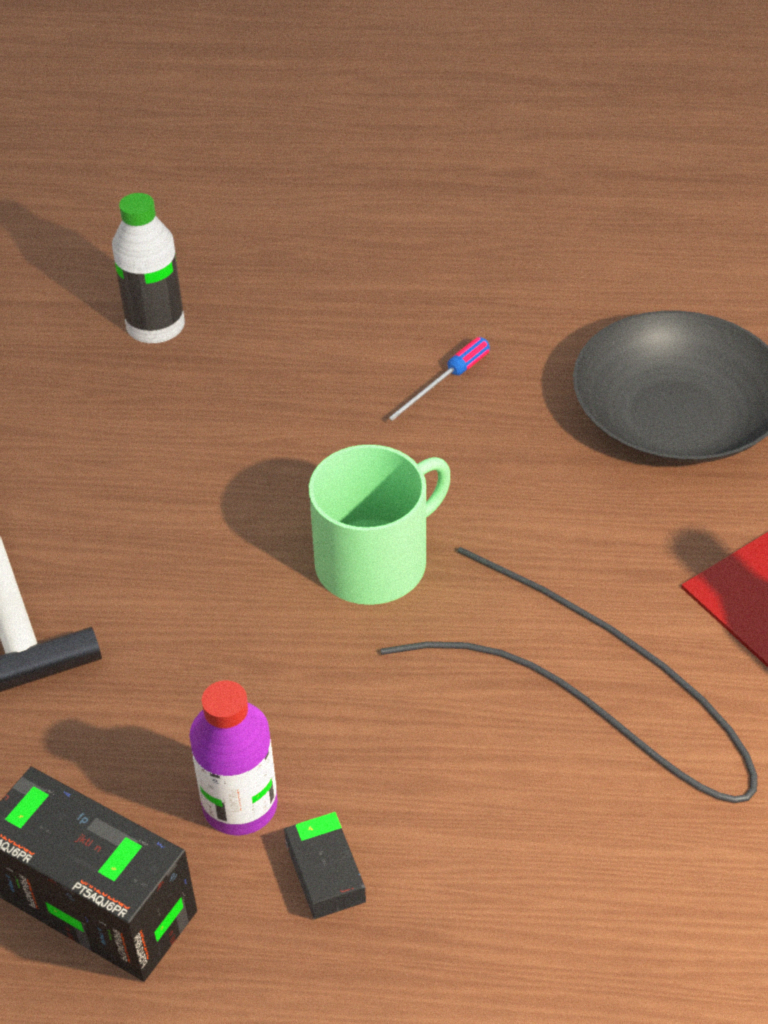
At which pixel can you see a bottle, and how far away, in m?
[147, 272], 1.496 m

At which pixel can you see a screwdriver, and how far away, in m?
[454,367], 1.509 m

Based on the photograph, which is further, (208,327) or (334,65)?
(334,65)

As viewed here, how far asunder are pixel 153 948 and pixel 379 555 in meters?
0.346

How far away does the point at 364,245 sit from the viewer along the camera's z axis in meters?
1.646

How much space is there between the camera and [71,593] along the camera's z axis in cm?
135.9

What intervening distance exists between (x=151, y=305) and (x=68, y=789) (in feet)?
1.755

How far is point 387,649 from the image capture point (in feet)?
4.294

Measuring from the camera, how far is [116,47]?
74.24 inches

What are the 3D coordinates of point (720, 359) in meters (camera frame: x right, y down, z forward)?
(0.298, -0.135, 1.504)

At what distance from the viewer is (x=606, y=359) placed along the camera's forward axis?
149.8cm

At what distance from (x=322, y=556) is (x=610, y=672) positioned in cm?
24.0

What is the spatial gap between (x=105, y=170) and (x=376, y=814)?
2.677ft

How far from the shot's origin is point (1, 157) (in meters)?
1.753

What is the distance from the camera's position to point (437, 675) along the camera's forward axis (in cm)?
129.8

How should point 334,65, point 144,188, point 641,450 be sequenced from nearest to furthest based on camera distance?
point 641,450 → point 144,188 → point 334,65

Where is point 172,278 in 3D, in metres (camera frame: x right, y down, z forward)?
(-0.189, -0.209, 1.519)

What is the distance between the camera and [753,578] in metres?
1.350
